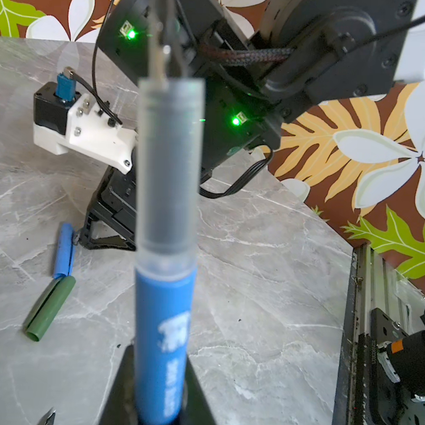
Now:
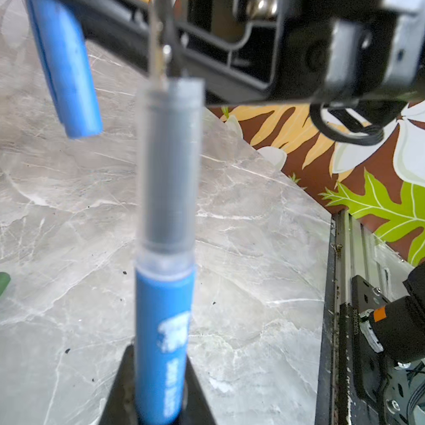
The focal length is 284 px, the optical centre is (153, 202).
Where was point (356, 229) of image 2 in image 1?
[378, 264]
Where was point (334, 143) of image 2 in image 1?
[357, 180]
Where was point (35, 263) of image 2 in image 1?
[92, 271]
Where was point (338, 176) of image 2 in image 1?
[360, 211]
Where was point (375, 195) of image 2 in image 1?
[397, 232]
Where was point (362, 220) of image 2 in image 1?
[384, 255]
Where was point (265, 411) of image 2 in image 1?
[284, 421]
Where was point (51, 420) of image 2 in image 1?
hidden
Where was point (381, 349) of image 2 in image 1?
[397, 379]
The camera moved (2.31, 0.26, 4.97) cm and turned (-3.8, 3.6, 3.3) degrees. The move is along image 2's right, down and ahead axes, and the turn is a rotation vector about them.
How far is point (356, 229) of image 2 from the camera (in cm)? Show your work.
Match in image 1: (378, 264)
Lens distortion: small, but non-square pixels can throw off triangulation
Depth: about 58.3 cm
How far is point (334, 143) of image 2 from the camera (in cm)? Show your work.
Match in image 1: (357, 180)
Lens distortion: small
With the camera's turn undone = (357, 180) rotated by (3.8, -3.6, -3.3) degrees = (331, 151)
Parallax in y = 151 - 143 = 8 px, too small to triangulate
Depth: about 57.7 cm
